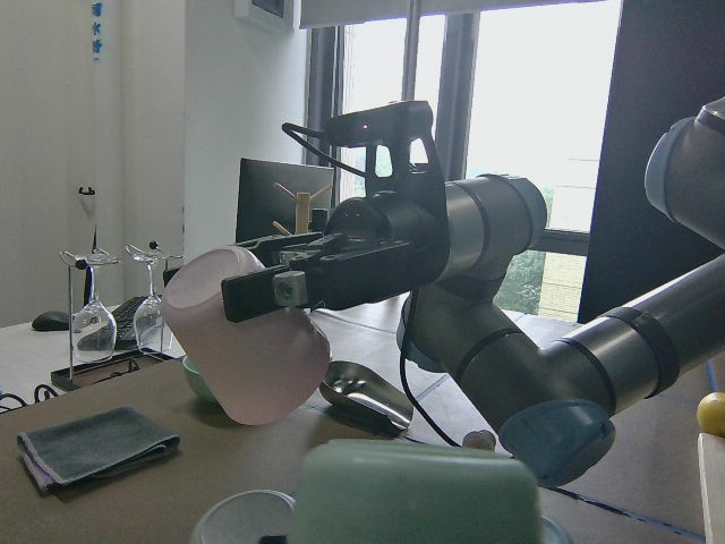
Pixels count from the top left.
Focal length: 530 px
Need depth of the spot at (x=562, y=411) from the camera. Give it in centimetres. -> Its depth is about 37.2 centimetres.
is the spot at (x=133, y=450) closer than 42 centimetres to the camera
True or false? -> False.
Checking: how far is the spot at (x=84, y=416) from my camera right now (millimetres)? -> Estimated at 675 millimetres.
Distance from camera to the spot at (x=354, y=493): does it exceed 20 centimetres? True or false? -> False.
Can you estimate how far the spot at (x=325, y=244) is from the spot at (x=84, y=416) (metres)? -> They're about 0.541 metres apart.
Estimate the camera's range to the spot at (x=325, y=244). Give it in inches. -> The camera is 11.8 inches from the spot at (x=325, y=244).
